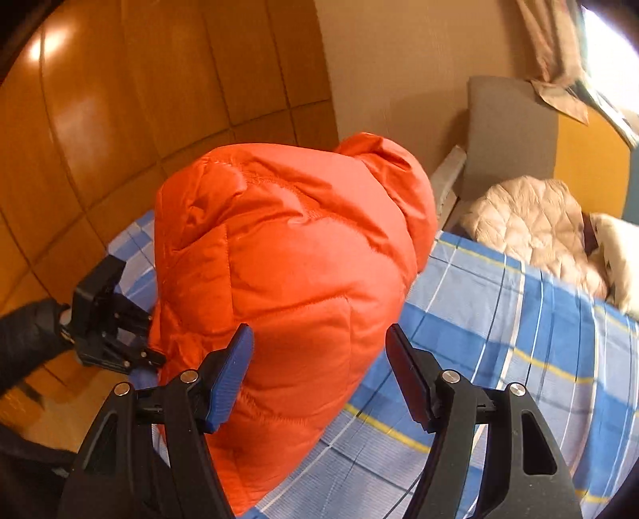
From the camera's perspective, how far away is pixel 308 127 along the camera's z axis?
1.34m

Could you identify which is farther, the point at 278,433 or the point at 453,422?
the point at 278,433

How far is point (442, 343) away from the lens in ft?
0.87

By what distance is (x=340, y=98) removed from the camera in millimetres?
1338

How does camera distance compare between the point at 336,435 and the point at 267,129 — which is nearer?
the point at 336,435

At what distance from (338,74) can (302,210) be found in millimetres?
1597

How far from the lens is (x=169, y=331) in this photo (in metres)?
0.18

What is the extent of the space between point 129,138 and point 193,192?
976mm

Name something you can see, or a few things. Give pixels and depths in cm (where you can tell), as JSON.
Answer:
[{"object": "beige quilted garment", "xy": [531, 228]}, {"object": "blue plaid bedsheet", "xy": [499, 319], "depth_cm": 26.5}]

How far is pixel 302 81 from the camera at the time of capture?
1156mm

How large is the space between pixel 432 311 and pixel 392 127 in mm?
1311

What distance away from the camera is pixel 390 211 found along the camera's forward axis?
0.18 m

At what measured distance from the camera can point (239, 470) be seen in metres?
0.12

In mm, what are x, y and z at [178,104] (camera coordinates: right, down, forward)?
(-614, -715, 780)

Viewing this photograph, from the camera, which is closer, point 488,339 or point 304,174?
point 304,174

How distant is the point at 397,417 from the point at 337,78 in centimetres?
171.4

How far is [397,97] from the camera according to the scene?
3.571 feet

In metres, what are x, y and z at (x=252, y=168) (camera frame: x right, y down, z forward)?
(-0.049, -0.074, 0.168)
